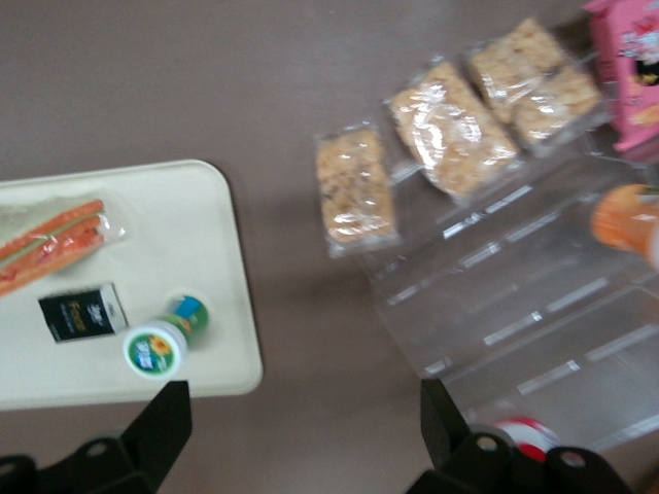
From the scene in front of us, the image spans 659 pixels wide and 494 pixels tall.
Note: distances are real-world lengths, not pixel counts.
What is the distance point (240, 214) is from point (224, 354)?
16.4 cm

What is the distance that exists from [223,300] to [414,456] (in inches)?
11.69

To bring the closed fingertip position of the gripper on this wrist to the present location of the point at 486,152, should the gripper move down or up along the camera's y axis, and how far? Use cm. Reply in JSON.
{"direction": "up", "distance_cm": 13.3}

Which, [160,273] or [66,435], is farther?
[66,435]

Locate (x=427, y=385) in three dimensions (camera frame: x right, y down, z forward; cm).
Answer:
(3.0, 4.5, 12.8)

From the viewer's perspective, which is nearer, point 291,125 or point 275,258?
point 291,125

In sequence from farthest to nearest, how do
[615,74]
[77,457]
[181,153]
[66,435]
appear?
1. [66,435]
2. [181,153]
3. [615,74]
4. [77,457]

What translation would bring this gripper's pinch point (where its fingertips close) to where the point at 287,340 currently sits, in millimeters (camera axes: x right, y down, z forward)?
(-42, 51, 290)

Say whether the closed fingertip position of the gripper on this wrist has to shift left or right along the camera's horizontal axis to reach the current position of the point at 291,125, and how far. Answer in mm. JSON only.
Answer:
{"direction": "left", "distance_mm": 31}

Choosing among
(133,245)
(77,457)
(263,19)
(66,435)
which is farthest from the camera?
(66,435)

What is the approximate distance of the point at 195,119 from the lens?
0.387 m

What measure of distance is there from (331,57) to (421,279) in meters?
0.235

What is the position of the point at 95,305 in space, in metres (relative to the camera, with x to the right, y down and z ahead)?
(-0.252, 0.061, 0.415)

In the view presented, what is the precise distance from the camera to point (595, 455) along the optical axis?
0.090 metres

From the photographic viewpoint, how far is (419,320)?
429 millimetres

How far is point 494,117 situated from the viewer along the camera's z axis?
0.338 metres

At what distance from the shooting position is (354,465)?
1.599 ft

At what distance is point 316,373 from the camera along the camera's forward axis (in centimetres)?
45.5

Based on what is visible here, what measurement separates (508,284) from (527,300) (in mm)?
27

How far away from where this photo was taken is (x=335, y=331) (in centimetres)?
44.0

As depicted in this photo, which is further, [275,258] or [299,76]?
[275,258]

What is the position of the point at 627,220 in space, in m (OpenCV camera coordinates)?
(0.201, -0.018, 0.268)

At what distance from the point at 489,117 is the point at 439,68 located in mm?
61

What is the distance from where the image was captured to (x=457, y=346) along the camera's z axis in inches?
17.07

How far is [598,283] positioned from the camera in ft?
1.309

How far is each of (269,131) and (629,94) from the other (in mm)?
301

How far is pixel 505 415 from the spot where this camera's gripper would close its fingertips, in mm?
204
